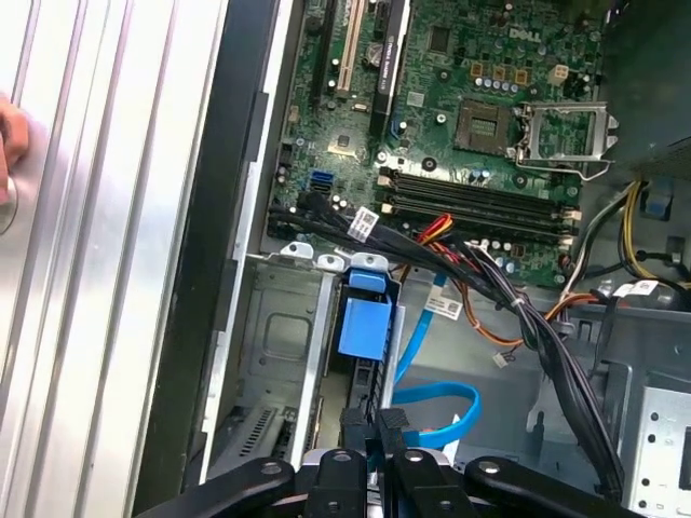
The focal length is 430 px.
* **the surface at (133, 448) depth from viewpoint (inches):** 13.9
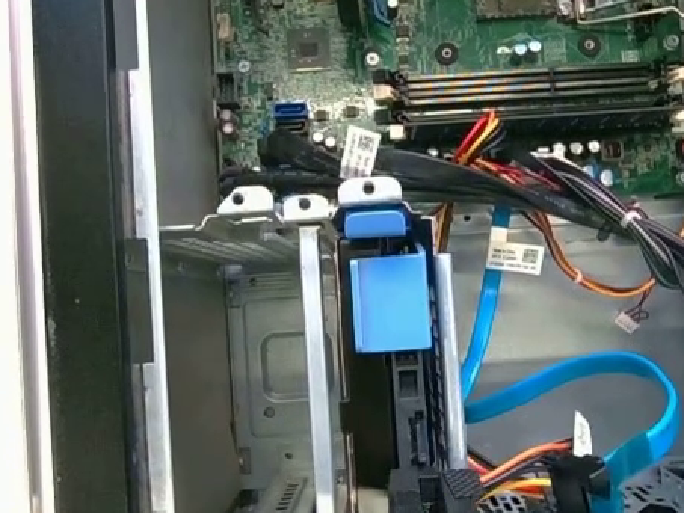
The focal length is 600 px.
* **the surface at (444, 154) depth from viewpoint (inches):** 11.7
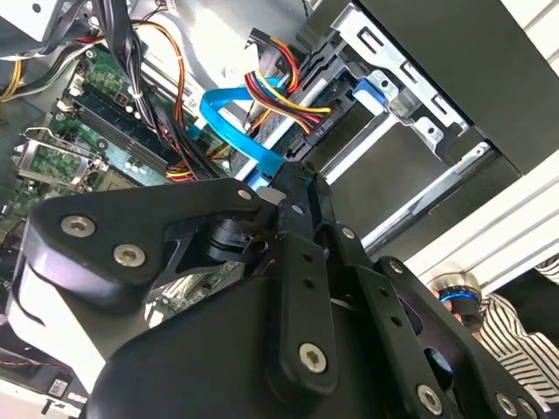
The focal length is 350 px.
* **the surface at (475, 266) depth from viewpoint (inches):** 17.1
